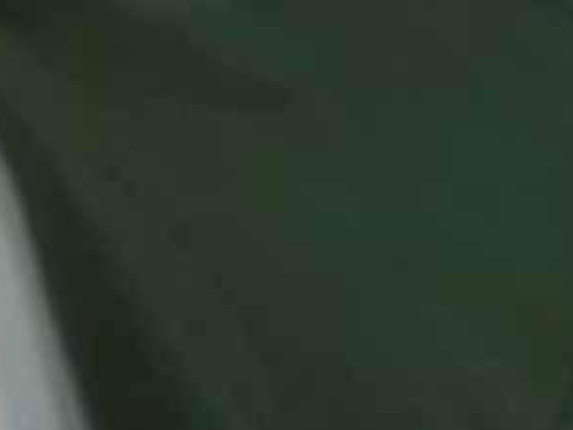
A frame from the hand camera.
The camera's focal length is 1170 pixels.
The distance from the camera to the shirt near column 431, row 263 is 32 centimetres.
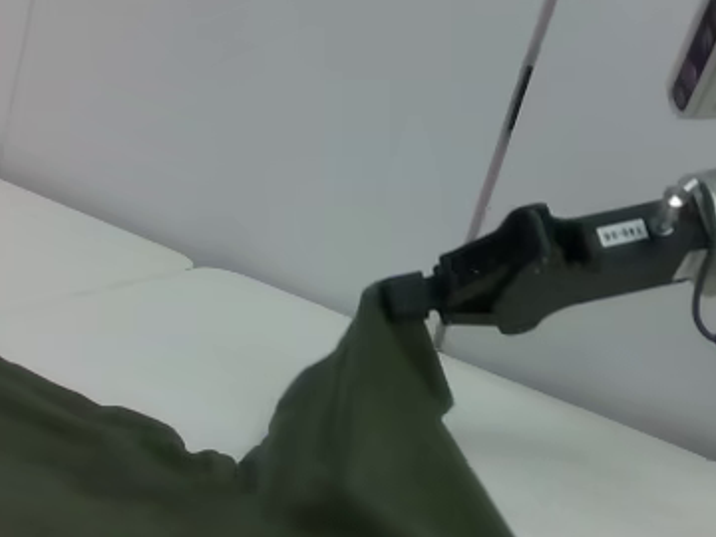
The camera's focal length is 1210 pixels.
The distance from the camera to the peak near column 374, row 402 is 53 centimetres.
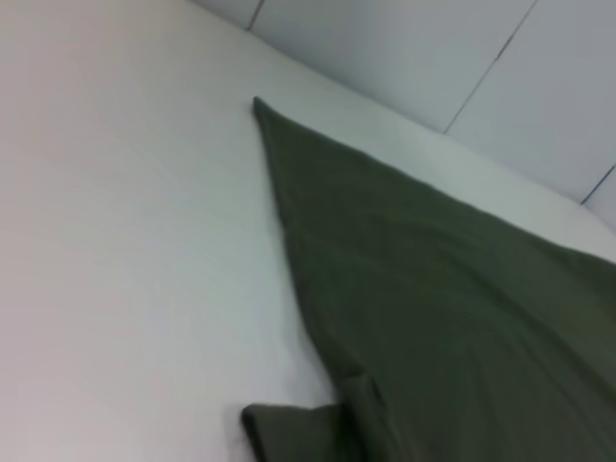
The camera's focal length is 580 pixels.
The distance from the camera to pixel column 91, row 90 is 44 centimetres.
